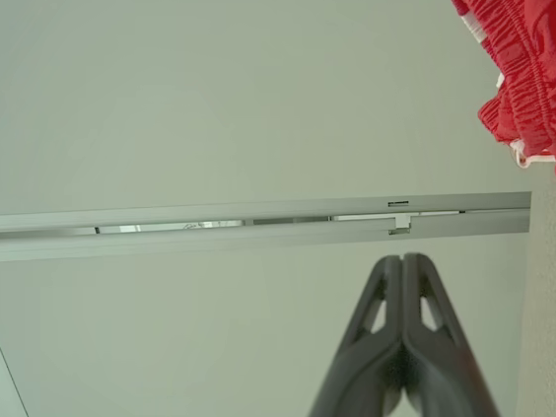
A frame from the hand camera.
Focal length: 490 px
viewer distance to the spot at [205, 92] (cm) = 61.5
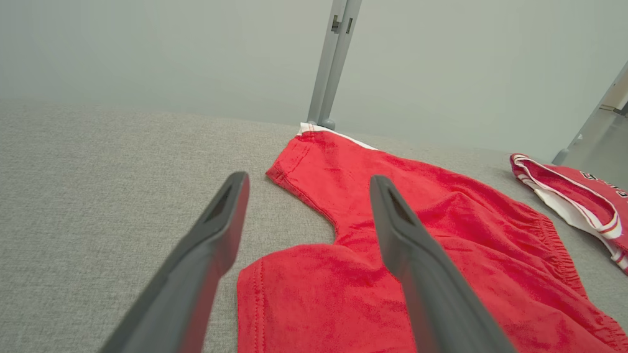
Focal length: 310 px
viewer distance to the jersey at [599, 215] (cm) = 37.2
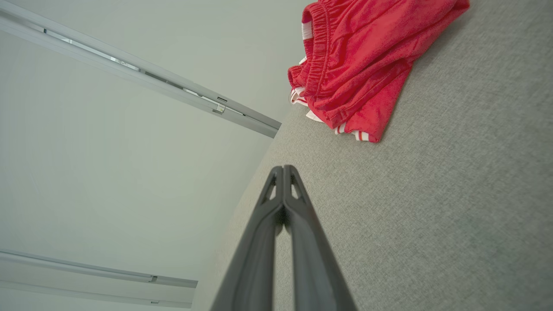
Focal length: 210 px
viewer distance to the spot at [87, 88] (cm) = 55.6
